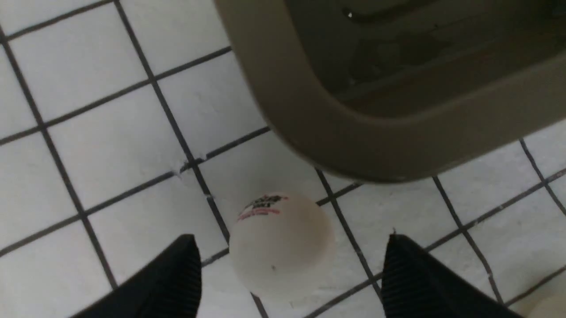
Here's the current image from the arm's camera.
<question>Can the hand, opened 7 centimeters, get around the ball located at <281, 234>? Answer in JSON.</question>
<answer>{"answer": true}</answer>
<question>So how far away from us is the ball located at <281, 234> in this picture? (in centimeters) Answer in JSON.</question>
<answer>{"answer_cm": 13.7}</answer>
